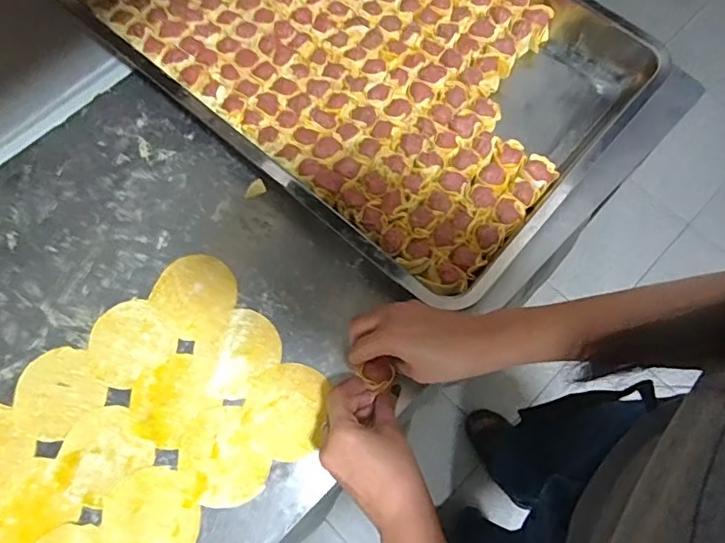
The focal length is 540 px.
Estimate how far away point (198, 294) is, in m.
0.527
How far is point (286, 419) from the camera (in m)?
0.493
